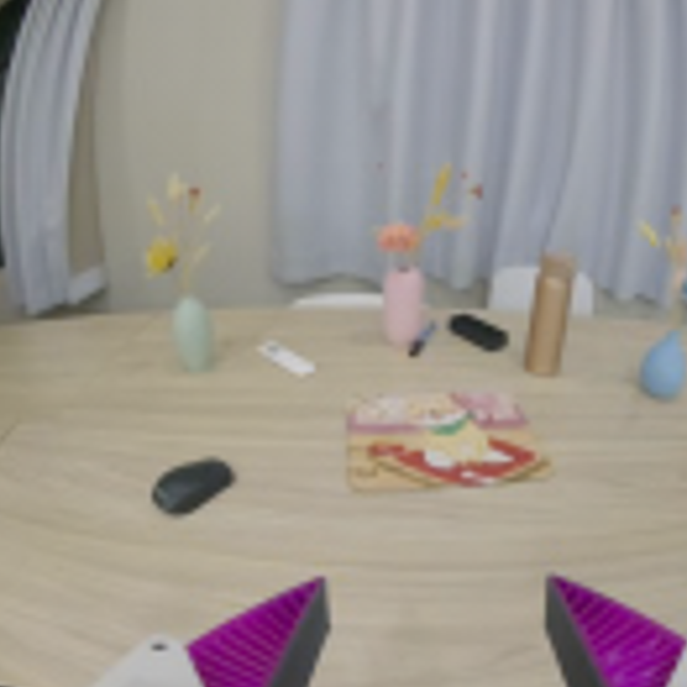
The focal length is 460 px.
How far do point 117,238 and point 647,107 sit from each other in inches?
69.36

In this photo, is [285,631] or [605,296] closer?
[285,631]

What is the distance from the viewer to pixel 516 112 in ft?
3.68

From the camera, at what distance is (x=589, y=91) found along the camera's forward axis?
1054mm

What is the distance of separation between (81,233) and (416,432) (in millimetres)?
1338

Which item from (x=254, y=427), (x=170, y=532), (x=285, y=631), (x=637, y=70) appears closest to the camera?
(x=285, y=631)

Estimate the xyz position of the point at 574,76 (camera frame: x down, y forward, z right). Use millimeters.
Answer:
(-843, 1077, 622)

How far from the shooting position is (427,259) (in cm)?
140.4

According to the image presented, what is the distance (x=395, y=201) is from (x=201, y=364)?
2.301 ft

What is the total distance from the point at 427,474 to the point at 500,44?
3.937 feet

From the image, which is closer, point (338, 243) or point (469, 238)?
point (469, 238)

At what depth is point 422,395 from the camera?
0.69 m

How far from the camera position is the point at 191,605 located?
1.228 feet

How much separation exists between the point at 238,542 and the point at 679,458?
1.983 ft

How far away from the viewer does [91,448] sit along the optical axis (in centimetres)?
60.8

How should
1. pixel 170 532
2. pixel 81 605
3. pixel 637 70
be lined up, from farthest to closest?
pixel 637 70, pixel 170 532, pixel 81 605

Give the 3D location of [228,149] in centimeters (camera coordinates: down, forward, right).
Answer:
(-60.8, 131.2, -38.3)

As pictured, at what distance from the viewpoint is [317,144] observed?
124.3 centimetres

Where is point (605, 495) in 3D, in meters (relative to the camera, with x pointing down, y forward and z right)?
(0.182, 0.474, 0.317)

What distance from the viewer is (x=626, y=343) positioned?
0.87 m

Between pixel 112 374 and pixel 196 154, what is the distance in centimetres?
82.5

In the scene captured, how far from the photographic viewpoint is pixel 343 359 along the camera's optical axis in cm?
81.9
